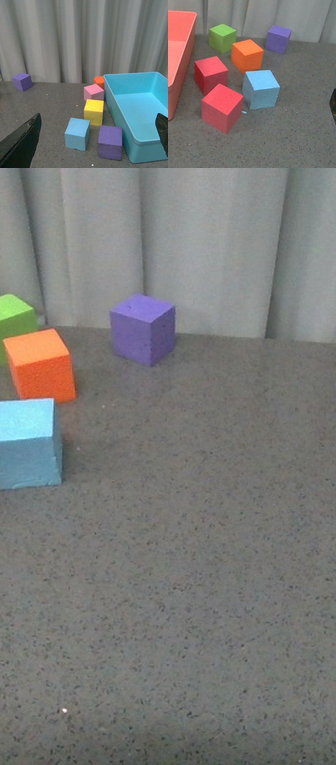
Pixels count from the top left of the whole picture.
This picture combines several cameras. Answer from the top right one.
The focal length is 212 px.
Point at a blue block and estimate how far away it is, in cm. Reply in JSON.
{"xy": [262, 89], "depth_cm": 42.9}
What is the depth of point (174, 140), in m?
0.388
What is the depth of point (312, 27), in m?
0.698
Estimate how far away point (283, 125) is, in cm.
42.9
